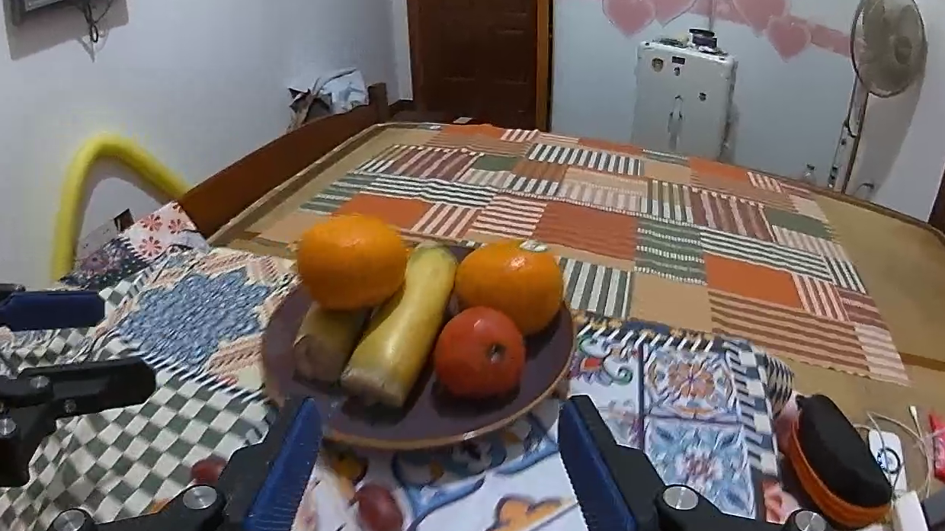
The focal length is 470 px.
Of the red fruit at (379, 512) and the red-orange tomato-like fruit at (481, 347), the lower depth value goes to the red fruit.
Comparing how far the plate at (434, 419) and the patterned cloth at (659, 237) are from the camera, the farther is the patterned cloth.
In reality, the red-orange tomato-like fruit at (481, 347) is 0.05 meters wide.
